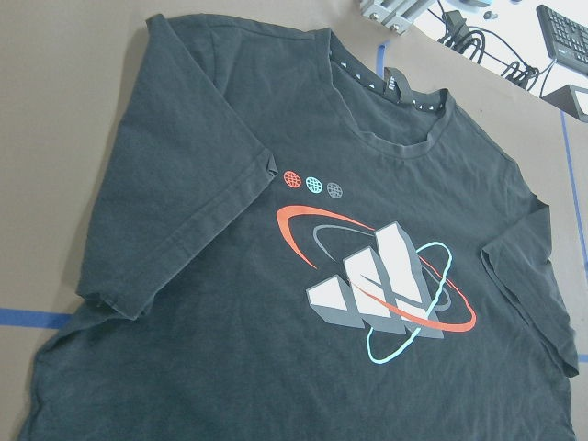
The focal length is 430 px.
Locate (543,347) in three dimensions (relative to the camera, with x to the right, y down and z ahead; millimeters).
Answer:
(294, 148, 504)

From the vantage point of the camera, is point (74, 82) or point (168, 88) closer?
point (74, 82)

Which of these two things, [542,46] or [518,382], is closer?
[518,382]

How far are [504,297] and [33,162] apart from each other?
0.495 m

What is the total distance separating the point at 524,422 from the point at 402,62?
0.441 metres

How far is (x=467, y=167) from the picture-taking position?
536 millimetres

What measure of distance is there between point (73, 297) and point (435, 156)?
0.407 metres

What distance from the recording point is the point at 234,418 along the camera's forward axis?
31.5cm

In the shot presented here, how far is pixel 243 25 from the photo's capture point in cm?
41.6

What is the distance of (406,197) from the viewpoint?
46.8 cm

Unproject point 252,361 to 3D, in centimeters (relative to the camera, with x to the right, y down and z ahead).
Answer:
(-3.3, 10.8, 33.2)

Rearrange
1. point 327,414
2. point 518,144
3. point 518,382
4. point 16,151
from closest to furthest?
point 16,151, point 327,414, point 518,382, point 518,144

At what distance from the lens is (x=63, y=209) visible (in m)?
0.296

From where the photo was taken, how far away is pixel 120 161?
321 mm

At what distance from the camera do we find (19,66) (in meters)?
0.303

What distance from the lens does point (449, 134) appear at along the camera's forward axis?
1.750 feet

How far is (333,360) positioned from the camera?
1.215 ft

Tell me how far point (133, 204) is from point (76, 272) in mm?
61

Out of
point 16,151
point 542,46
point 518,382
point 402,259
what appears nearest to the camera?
point 16,151

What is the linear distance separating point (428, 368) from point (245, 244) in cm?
22.5

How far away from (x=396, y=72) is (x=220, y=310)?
1.170ft

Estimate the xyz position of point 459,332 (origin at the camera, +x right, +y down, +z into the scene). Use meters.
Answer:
(0.177, 0.117, 0.459)

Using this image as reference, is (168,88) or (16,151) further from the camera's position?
(168,88)
